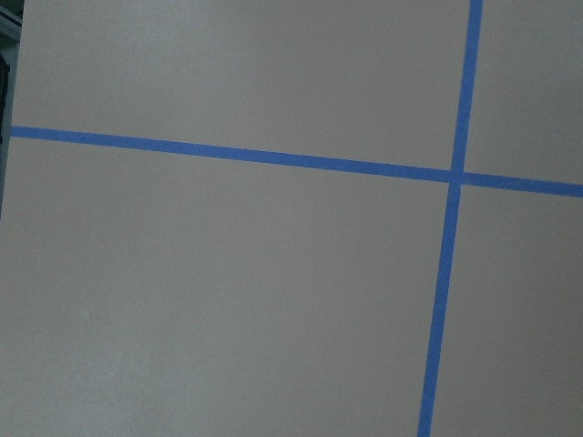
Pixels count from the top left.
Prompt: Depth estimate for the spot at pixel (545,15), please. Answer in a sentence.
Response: The spot at pixel (545,15) is at a depth of 33.6 centimeters.

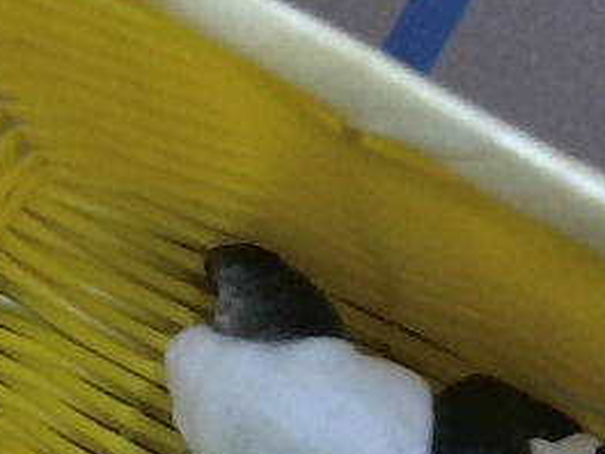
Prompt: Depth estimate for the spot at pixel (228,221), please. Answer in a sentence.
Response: The spot at pixel (228,221) is at a depth of 18.8 centimeters.

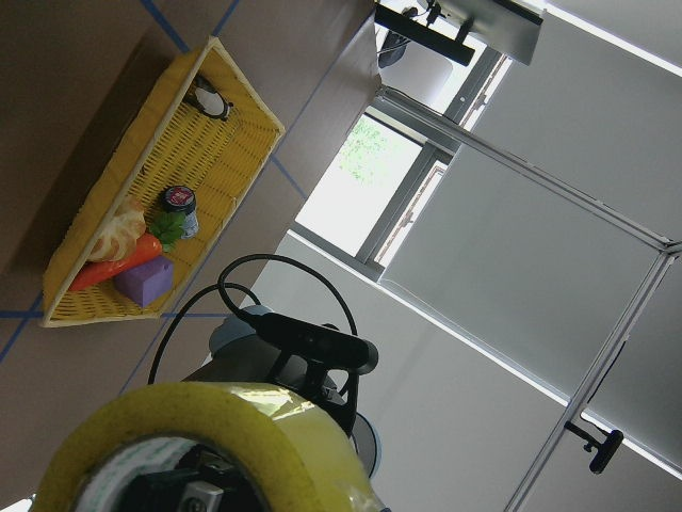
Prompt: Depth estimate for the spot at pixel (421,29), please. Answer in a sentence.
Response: The spot at pixel (421,29) is at a depth of 115.2 centimeters.

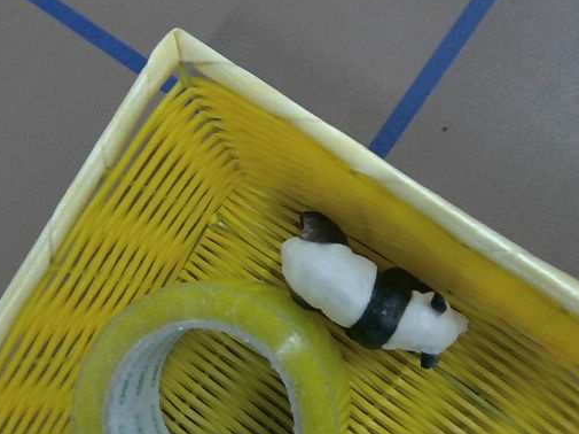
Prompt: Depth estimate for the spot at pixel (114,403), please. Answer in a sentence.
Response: The spot at pixel (114,403) is at a depth of 22.3 centimeters.

